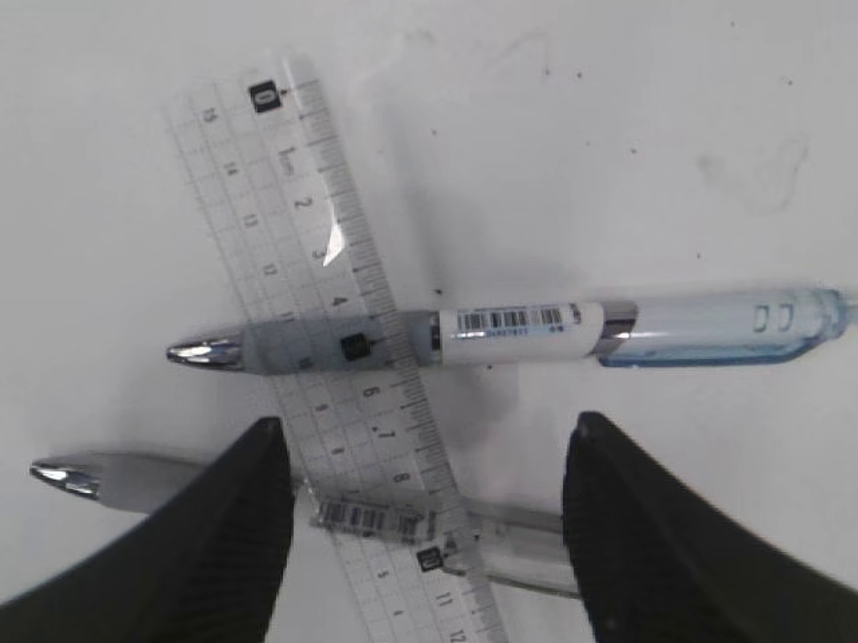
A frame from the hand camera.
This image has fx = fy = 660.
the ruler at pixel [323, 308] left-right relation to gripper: left
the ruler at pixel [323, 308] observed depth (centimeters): 13.1
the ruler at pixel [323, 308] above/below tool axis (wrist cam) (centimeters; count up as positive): 1.7
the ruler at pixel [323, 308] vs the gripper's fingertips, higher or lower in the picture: higher
